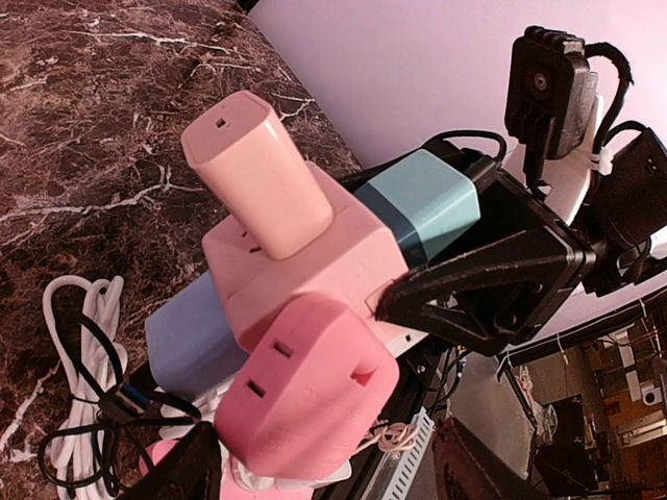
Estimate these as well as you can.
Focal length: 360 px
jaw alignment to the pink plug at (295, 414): left by 1.0 centimetres, then up by 0.9 centimetres
